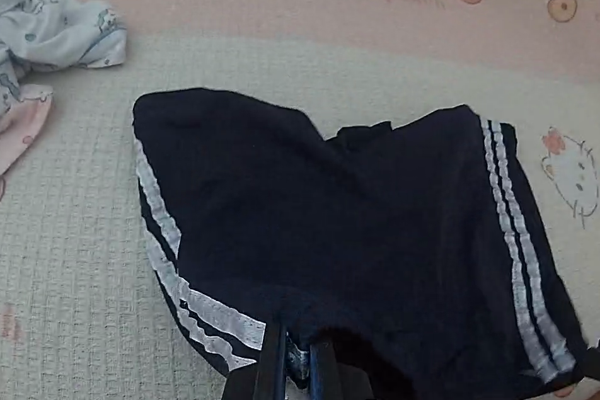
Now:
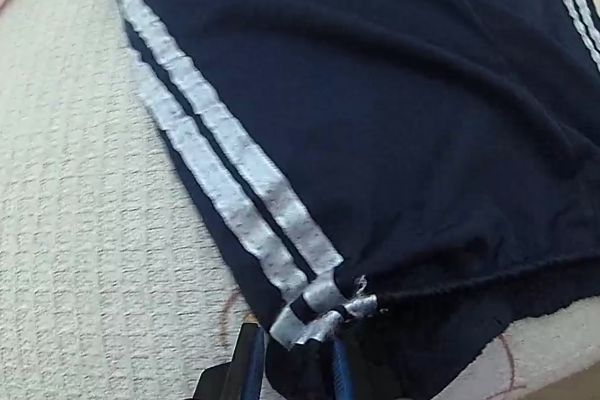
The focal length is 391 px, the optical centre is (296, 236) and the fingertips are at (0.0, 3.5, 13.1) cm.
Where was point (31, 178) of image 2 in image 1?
[80, 322]
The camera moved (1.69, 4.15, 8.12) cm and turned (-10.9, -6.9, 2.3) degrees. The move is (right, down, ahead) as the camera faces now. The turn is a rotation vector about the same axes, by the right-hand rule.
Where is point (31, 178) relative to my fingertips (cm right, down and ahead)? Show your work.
Same point in image 1: (80, 322)
Lens distortion: too large to triangulate
Depth ≈ 14.7 cm
Right of the camera ≈ -12.1 cm
Down from the camera ≈ -2.6 cm
From the fingertips = (right, down, depth) - fingertips = (-12.1, -2.6, 14.7) - (0.0, 3.5, 13.1) = (-12.1, -6.1, 1.6) cm
Is that point where the fingertips would close? no
